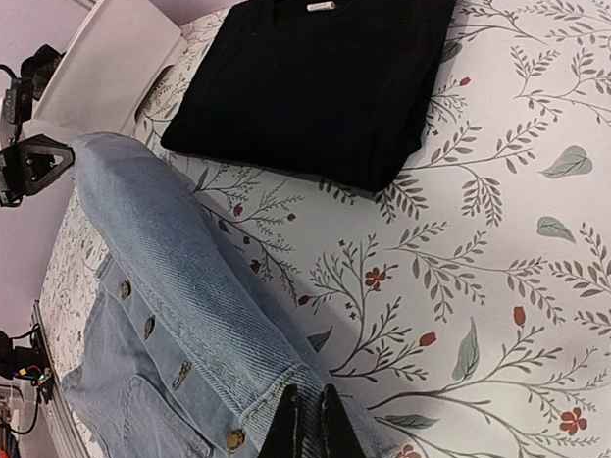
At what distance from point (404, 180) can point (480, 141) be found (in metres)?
0.053

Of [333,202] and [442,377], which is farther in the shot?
[333,202]

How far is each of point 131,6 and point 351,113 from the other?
42.1cm

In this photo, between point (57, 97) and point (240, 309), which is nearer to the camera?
point (240, 309)

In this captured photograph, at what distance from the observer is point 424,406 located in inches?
6.00

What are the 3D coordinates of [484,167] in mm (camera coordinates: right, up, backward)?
(103, 35, -170)

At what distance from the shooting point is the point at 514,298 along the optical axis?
0.143 metres

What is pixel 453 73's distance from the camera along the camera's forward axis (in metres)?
0.196

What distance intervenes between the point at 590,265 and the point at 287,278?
0.186m

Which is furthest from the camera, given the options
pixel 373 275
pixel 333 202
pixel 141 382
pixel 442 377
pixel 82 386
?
pixel 82 386

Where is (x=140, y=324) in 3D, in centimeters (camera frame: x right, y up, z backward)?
(-16.7, -9.7, -30.2)

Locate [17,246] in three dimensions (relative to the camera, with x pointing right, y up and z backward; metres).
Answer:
(-0.695, -0.044, -0.597)

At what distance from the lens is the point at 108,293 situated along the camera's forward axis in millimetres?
360

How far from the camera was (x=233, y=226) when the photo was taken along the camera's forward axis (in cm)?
27.3

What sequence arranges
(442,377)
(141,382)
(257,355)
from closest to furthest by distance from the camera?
(257,355) < (442,377) < (141,382)

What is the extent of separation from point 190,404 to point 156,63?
0.490 meters

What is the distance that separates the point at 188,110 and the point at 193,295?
0.275 meters

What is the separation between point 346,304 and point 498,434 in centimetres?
11.6

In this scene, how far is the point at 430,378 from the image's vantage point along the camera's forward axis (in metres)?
0.156

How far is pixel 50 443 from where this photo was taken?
0.432 meters

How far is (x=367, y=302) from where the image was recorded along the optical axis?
19.0 centimetres

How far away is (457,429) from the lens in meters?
0.138

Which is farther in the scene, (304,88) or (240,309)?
(304,88)
